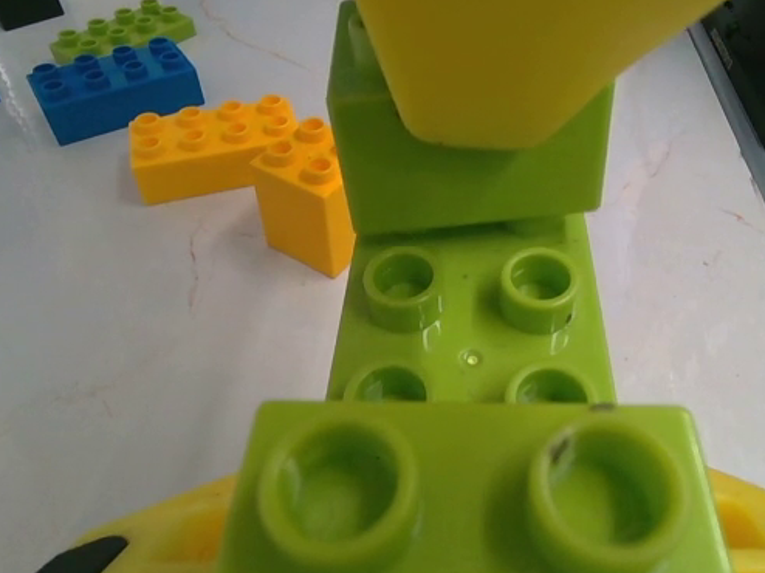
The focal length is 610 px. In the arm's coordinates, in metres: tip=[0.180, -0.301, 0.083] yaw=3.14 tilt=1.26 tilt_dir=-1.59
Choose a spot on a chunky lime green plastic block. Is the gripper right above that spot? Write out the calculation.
Chunky lime green plastic block: at (466, 500)
Spot straight below the gripper: (470, 471)
Gap right in the image ≈ -0.002 m
Gap up in the image ≈ -0.023 m
Image right, in the arm's axes = (cos(yaw), sin(yaw)) = (cos(3.14), sin(3.14)) = (-1.000, 0.002)
Image up, in the arm's axes = (-sin(yaw), cos(yaw)) = (-0.002, -1.000)
Move = gap right * image right + gap up * image up = -0.002 * (-1.000, 0.002) + (-0.023) * (-0.002, -1.000) = (0.002, 0.023) m
New position = tip + move = (0.180, -0.301) + (0.002, 0.023) = (0.182, -0.278) m
Length of the move = sqrt(0.002^2 + 0.023^2) = 0.023 m
Lined up (within 0.02 m)? 0.023 >= 0.02, so no
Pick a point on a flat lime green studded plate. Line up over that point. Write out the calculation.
Flat lime green studded plate: at (466, 324)
Spot straight below the gripper: (470, 471)
Gap right in the image ≈ -0.002 m
Gap up in the image ≈ 0.001 m
Image right, in the arm's axes = (cos(yaw), sin(yaw)) = (cos(3.14), sin(3.14)) = (-1.000, 0.002)
Image up, in the arm's axes = (-sin(yaw), cos(yaw)) = (-0.002, -1.000)
Move = gap right * image right + gap up * image up = -0.002 * (-1.000, 0.002) + 0.001 * (-0.002, -1.000) = (0.002, -0.001) m
New position = tip + move = (0.180, -0.301) + (0.002, -0.001) = (0.182, -0.302) m
Length of the move = sqrt(0.002^2 + (-0.001)^2) = 0.002 m
Lined up already (within 0.02 m)? 0.002 < 0.02, so yes
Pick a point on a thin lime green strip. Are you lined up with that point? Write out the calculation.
Thin lime green strip: at (120, 27)
Spot straight below the gripper: (470, 471)
Gap right in the image ≈ -0.174 m
Gap up in the image ≈ 0.260 m
Image right, in the arm's axes = (cos(yaw), sin(yaw)) = (cos(3.14), sin(3.14)) = (-1.000, 0.002)
Image up, in the arm's axes = (-sin(yaw), cos(yaw)) = (-0.002, -1.000)
Move = gap right * image right + gap up * image up = -0.174 * (-1.000, 0.002) + 0.260 * (-0.002, -1.000) = (0.173, -0.260) m
New position = tip + move = (0.180, -0.301) + (0.173, -0.260) = (0.353, -0.561) m
Length of the move = sqrt(0.173^2 + (-0.260)^2) = 0.312 m
Lined up (within 0.02 m)? 0.312 >= 0.02, so no
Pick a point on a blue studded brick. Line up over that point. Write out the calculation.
Blue studded brick: at (113, 85)
Spot straight below the gripper: (470, 471)
Gap right in the image ≈ -0.149 m
Gap up in the image ≈ 0.193 m
Image right, in the arm's axes = (cos(yaw), sin(yaw)) = (cos(3.14), sin(3.14)) = (-1.000, 0.002)
Image up, in the arm's axes = (-sin(yaw), cos(yaw)) = (-0.002, -1.000)
Move = gap right * image right + gap up * image up = -0.149 * (-1.000, 0.002) + 0.193 * (-0.002, -1.000) = (0.149, -0.193) m
New position = tip + move = (0.180, -0.301) + (0.149, -0.193) = (0.329, -0.494) m
Length of the move = sqrt(0.149^2 + (-0.193)^2) = 0.244 m
Lined up already (within 0.02 m)? 0.244 >= 0.02, so no
